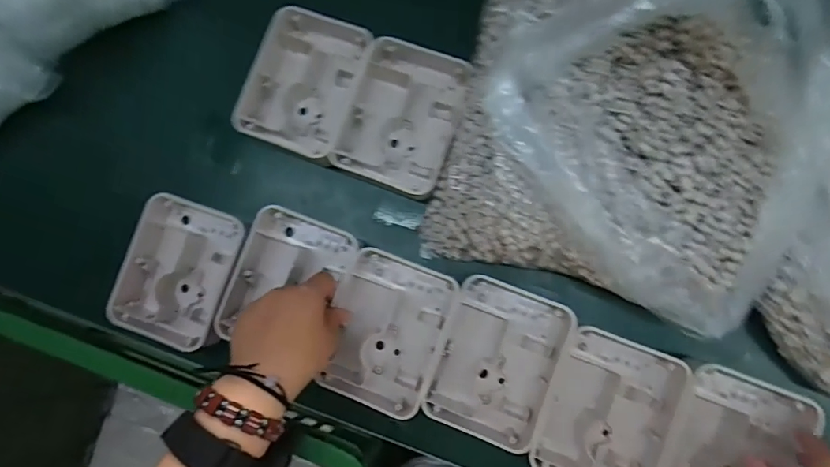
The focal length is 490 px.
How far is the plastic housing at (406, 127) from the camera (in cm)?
45.4
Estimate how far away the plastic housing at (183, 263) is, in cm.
47.4
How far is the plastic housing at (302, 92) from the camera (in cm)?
47.0
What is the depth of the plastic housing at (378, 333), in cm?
44.4
